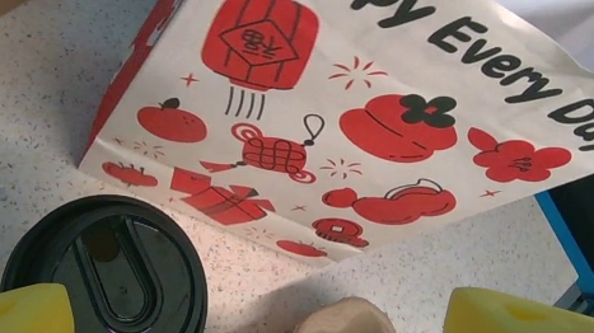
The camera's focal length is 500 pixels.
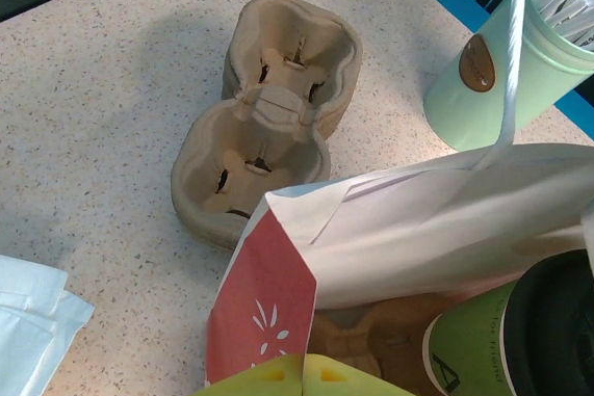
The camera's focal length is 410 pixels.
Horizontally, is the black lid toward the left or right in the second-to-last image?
left
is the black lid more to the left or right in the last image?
right
